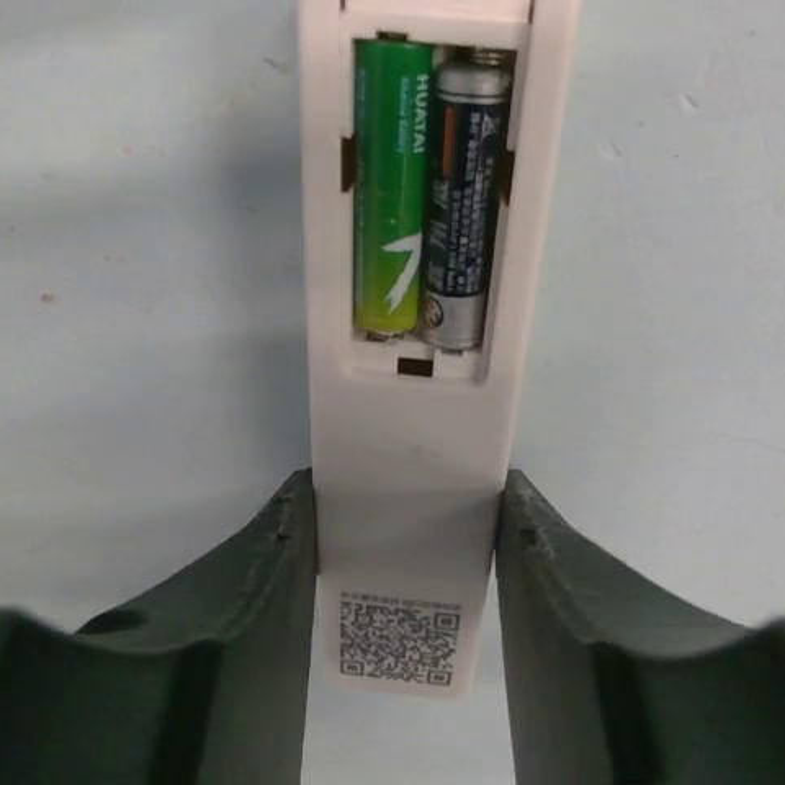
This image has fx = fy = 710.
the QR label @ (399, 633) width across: 0.024 metres
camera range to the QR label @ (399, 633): 0.146 metres
